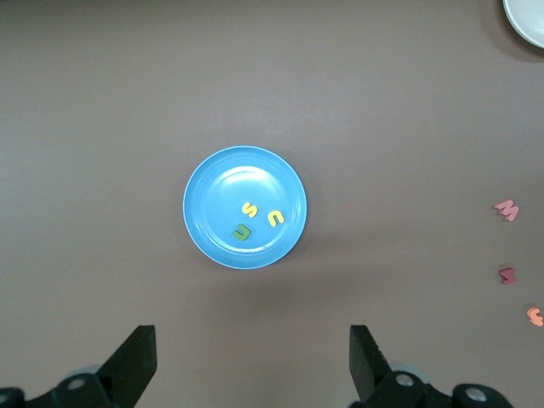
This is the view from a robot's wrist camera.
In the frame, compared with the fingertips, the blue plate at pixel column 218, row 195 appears higher.
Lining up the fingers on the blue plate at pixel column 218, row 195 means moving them 8.4 cm left and 4.9 cm up.
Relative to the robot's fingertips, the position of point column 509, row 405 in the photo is lower.
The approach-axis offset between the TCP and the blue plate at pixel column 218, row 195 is 38.5 cm.
